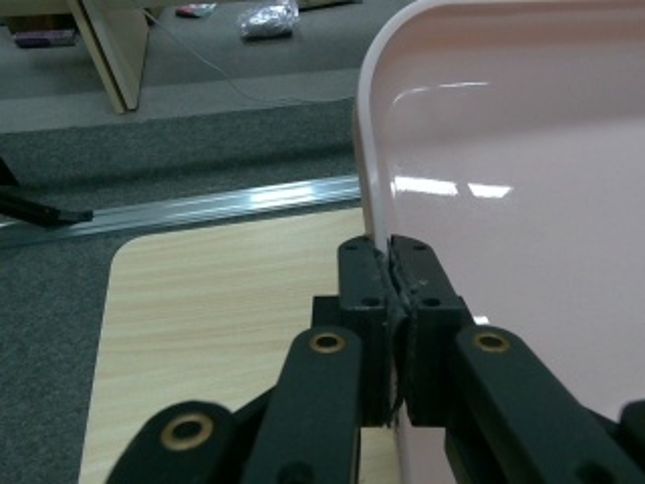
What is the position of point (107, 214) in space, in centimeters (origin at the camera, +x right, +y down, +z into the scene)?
(-54.5, -6.9, 113.9)

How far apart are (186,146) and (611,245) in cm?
128.8

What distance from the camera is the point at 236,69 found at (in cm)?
156.7

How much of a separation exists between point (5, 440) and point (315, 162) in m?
0.933

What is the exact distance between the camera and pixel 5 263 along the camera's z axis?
1.075 m

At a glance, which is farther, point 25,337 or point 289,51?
point 289,51

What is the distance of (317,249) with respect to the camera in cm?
34.0

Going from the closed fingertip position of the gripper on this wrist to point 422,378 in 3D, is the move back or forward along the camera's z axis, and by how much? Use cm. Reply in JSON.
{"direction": "back", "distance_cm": 3.5}

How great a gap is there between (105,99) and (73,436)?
1.063m

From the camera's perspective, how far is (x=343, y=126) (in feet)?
4.491

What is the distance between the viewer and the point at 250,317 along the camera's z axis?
12.01 inches

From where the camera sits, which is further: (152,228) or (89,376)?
(152,228)

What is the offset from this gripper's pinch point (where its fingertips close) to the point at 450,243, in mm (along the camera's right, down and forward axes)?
(35, -7, 56)

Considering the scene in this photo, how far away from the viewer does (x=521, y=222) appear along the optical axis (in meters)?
0.173

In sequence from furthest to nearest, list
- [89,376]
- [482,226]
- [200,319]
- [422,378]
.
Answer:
[89,376] > [200,319] > [482,226] > [422,378]

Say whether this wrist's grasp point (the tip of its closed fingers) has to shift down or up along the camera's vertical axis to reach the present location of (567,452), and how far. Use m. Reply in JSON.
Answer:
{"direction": "down", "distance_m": 0.017}

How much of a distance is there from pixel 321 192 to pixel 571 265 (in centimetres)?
98.8

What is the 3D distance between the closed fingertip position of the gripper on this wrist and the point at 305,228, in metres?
0.241

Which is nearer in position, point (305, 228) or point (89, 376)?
point (305, 228)

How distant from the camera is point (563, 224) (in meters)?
0.174

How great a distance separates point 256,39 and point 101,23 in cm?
62.3

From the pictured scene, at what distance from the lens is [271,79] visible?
1.526 meters

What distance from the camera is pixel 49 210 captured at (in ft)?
3.593

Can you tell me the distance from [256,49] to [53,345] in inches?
47.92

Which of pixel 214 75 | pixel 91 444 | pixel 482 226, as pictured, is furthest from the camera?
pixel 214 75

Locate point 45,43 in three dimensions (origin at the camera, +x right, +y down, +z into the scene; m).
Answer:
(-1.007, -0.724, 1.635)

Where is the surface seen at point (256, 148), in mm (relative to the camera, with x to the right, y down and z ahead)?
(-192, -279, 1310)
